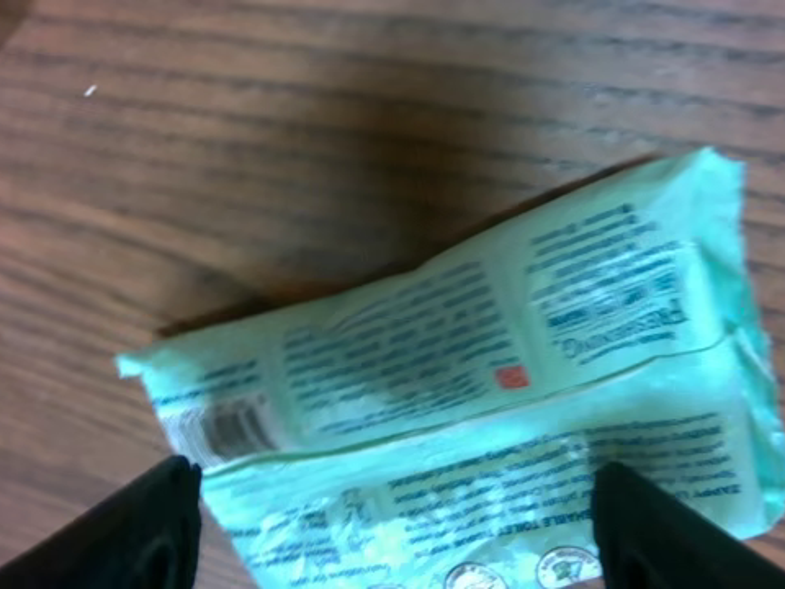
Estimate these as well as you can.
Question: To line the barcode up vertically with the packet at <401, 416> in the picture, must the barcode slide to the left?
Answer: no

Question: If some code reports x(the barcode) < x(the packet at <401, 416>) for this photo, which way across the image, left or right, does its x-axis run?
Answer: right

